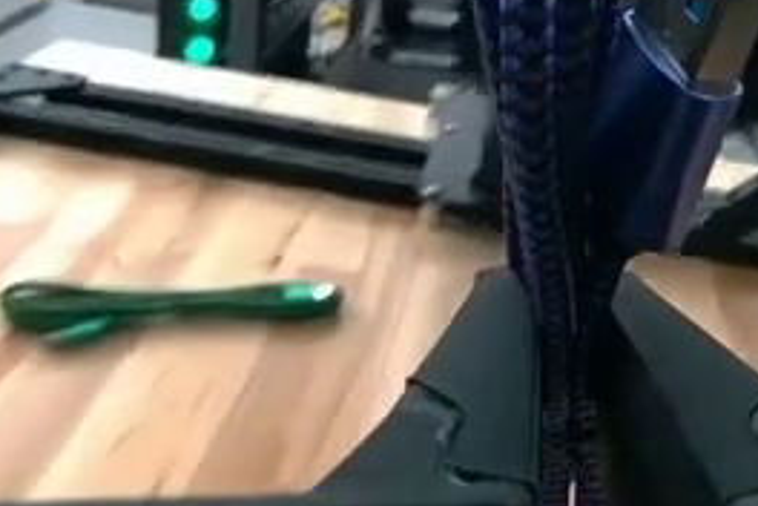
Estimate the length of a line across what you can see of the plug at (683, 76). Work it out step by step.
Real span ≈ 1.3 cm
Edge pixels: (613, 49), (739, 98)
Span in pixels = √((739 − 613)² + (98 − 49)²) = 135 px
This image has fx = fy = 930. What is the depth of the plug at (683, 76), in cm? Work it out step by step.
Depth = focal length × real span / span in pixels = 930 × 1.3 / 135 = 9.0 cm
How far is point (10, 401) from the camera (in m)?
0.41
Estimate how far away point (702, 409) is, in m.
0.07
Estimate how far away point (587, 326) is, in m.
0.09
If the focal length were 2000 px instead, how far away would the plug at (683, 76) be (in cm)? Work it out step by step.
Depth = focal length × real span / span in pixels = 2000 × 1.3 / 135 = 19.3 cm
